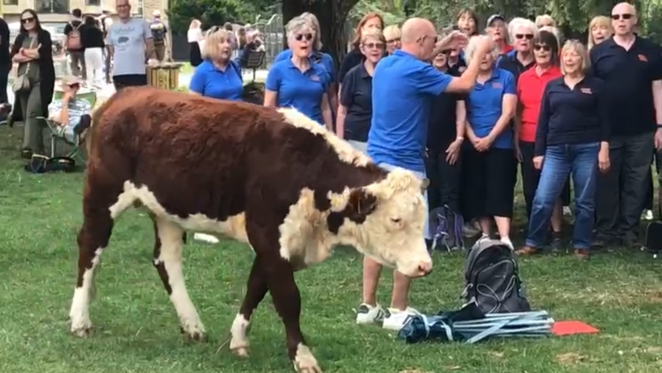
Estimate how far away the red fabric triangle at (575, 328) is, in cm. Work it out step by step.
Edge pixels: (551, 332), (597, 328)
Actual size ≈ 29.7 cm
Size in the image = √((597 - 551)² + (332 - 328)²) = 46 px
Focal length ≈ 1160 px
Depth = focal length × actual size / size in the image = 1160 × 29.7 / 46 = 749.0 cm
